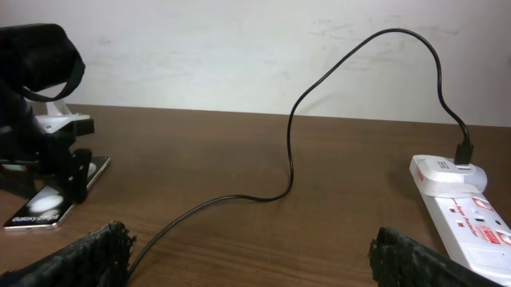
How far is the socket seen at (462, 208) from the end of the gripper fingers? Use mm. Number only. 321
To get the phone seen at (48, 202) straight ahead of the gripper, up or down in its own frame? down
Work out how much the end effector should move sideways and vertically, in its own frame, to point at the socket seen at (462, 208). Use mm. right by 243 and down by 123
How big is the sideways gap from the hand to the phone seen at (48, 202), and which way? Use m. left by 0.30
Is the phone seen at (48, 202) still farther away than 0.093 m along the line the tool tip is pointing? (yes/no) yes
